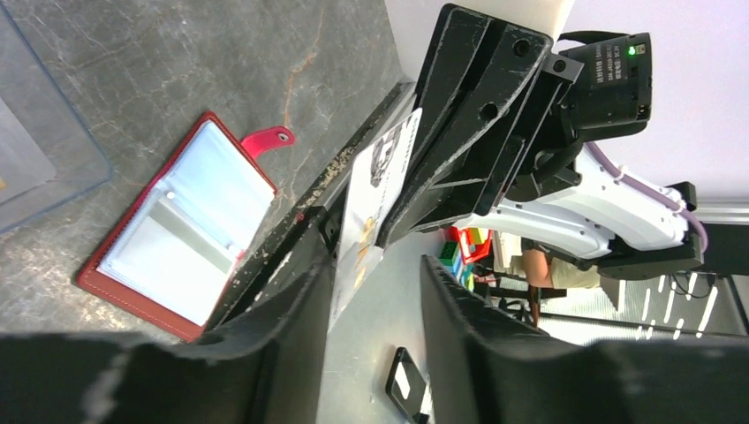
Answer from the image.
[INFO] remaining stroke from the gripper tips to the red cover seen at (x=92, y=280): 0.038 m
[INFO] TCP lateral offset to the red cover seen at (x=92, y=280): left: 0.177 m
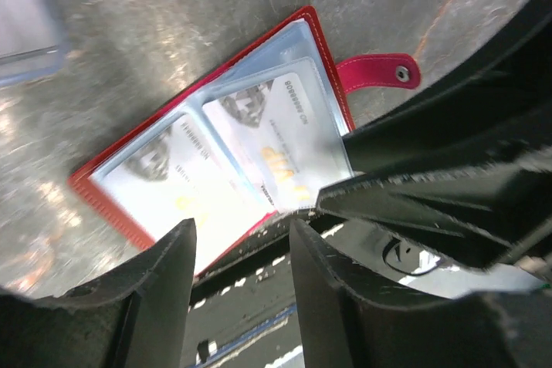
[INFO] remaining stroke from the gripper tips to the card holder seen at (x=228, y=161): 0.053 m
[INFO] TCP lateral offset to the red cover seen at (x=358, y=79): right: 0.072 m
